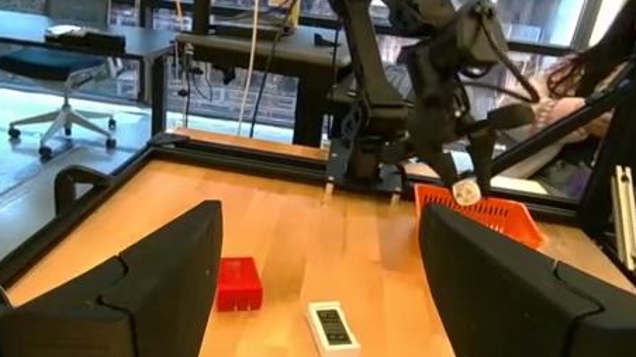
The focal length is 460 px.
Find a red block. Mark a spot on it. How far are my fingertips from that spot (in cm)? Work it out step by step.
Where the fingertips would meet: at (319, 220), depth ≈ 11.0 cm
Red block: at (239, 291), depth ≈ 46.4 cm
Ahead = object depth − fingertip depth = 46.4 − 11.0 = 35.4 cm
Right of the fingertips ≈ -4.8 cm
Down from the fingertips ≈ 13.5 cm
Total distance = √(ahead² + right² + down²) = √(35.4² + (-4.8)² + 13.5²) = 38.2 cm
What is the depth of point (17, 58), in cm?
276.5
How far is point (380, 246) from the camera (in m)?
0.623
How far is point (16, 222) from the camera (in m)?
2.194
